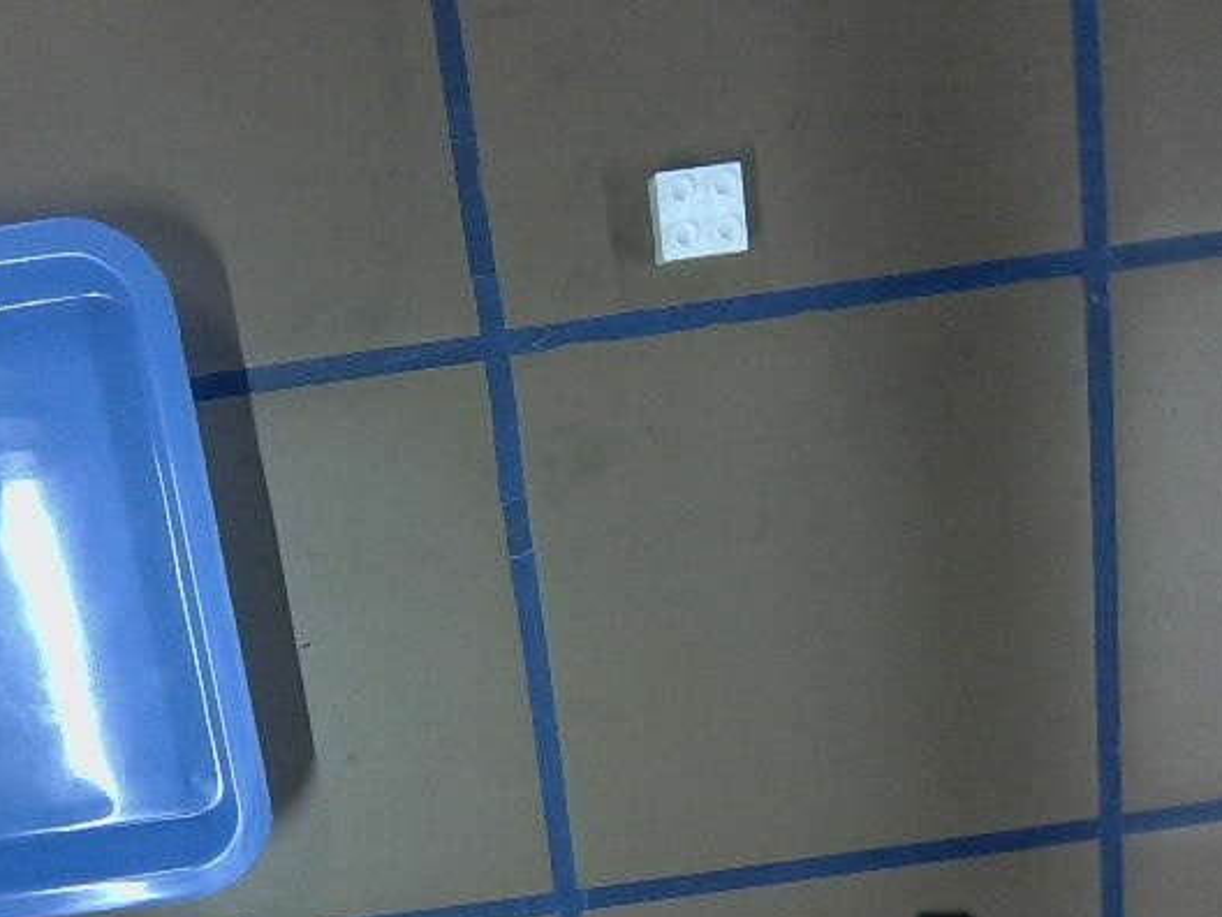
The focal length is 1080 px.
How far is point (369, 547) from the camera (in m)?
0.435
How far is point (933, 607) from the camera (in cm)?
44.4
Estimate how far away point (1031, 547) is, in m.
0.440
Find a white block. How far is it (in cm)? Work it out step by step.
Location: (697, 207)
Endpoints: (654, 217), (743, 208)
Size in the image = sqrt((743 - 654)**2 + (217 - 208)**2) = 89 px
Real size ~ 3.3 cm
Depth = focal length * real size / size in the image = 1080 * 3.3 / 89 = 40.0 cm
